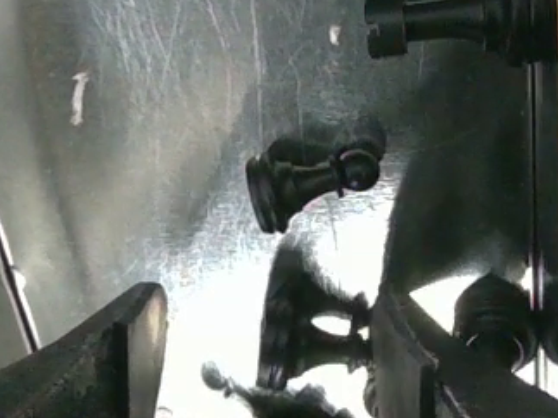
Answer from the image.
Of the surface at (467, 349) and the surface at (102, 216), nearest the camera position is the surface at (467, 349).
Looking at the surface at (168, 7) and the surface at (500, 35), the one further back is the surface at (168, 7).
The distance between the lens and the surface at (289, 0) is 135 millimeters.
From where the picture was taken, the surface at (501, 182) is about 141 millimeters away.
